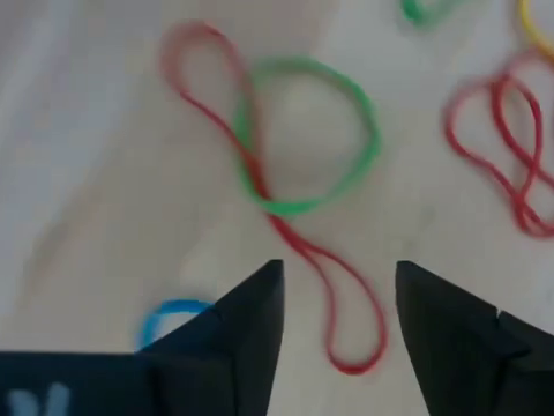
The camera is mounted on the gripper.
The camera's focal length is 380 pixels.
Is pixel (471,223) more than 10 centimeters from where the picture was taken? Yes
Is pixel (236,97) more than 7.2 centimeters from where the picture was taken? Yes
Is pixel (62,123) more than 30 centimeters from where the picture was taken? No
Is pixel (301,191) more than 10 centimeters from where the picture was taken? Yes
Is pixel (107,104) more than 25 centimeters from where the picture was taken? No
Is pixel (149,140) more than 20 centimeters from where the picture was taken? No
